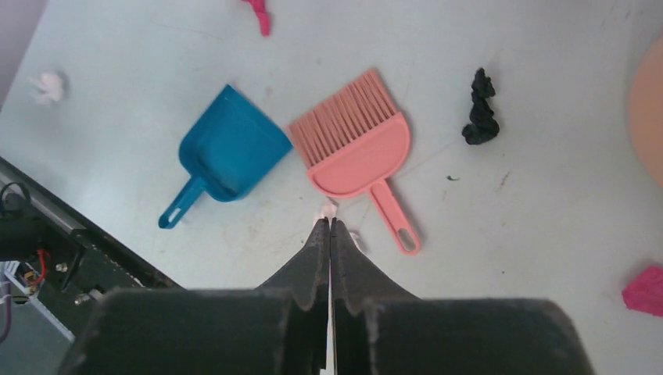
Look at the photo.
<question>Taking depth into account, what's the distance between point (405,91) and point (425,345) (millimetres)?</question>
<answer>353</answer>
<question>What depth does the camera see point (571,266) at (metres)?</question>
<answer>0.290</answer>
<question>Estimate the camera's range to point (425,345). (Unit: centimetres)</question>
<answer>3.1</answer>
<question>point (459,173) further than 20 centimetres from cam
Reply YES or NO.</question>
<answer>YES</answer>
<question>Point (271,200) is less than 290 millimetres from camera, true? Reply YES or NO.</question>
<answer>NO</answer>
